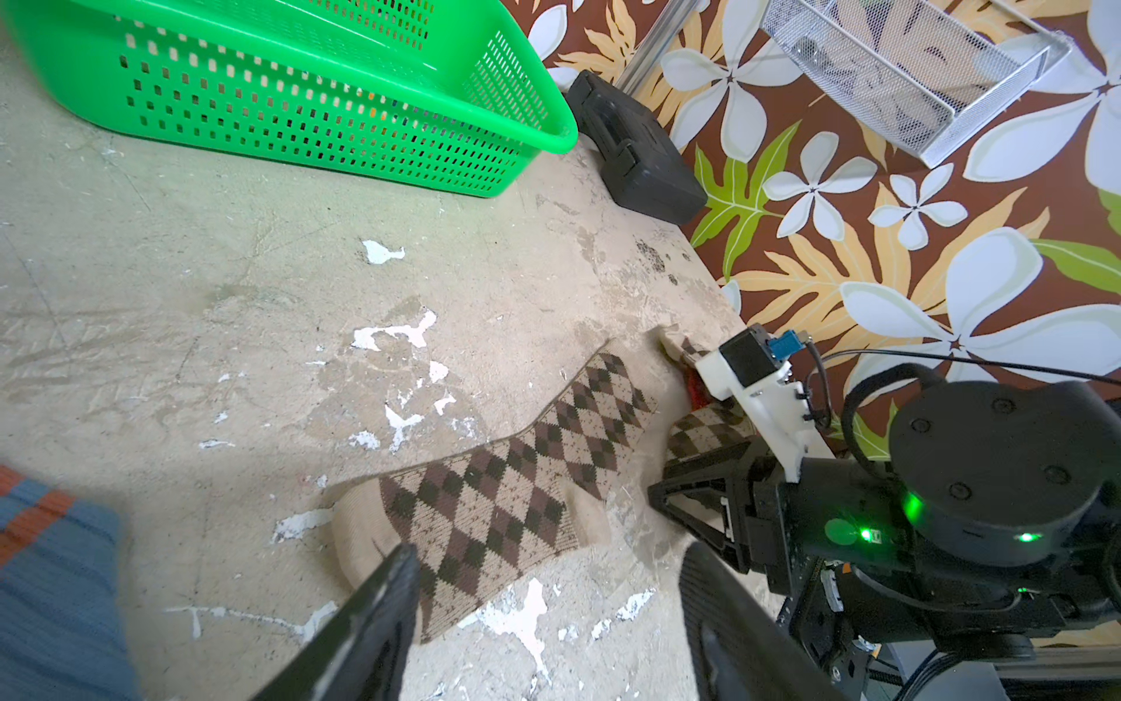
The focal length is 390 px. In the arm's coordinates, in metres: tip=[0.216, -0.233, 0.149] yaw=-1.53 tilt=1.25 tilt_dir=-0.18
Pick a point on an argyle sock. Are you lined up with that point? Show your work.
Argyle sock: pixel (504, 505)
Where the gripper would land, going straight down: (392, 637)
Gap right in the image ≈ 0.050 m
Gap up in the image ≈ 0.066 m
Image right, in the arm's axes = (cos(yaw), sin(yaw)) = (cos(-1.53), sin(-1.53)) = (0.041, -0.999)
Image up, in the arm's axes = (-sin(yaw), cos(yaw)) = (0.999, 0.041)
Move = gap right * image right + gap up * image up = 0.050 * (0.041, -0.999) + 0.066 * (0.999, 0.041) = (0.068, -0.047) m
Target = tip + move = (0.216, -0.233) + (0.068, -0.047) = (0.284, -0.280) m
Distance to move = sqrt(0.068^2 + (-0.047)^2) = 0.083 m
Lined up (within 0.02 m)? 0.083 >= 0.02, so no
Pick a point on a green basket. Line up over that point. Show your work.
Green basket: pixel (406, 91)
Where the gripper would land, going straight down: (392, 637)
Gap right in the image ≈ -0.087 m (measured parallel to the ground, though from here the point appears right of the landing spot)
Gap up in the image ≈ 0.244 m
Image right, in the arm's axes = (cos(yaw), sin(yaw)) = (cos(-1.53), sin(-1.53)) = (0.041, -0.999)
Image up, in the arm's axes = (-sin(yaw), cos(yaw)) = (0.999, 0.041)
Move = gap right * image right + gap up * image up = -0.087 * (0.041, -0.999) + 0.244 * (0.999, 0.041) = (0.240, 0.097) m
Target = tip + move = (0.216, -0.233) + (0.240, 0.097) = (0.456, -0.136) m
Distance to move = sqrt(0.240^2 + 0.097^2) = 0.259 m
Lined up before the move (within 0.02 m)? 0.259 >= 0.02, so no
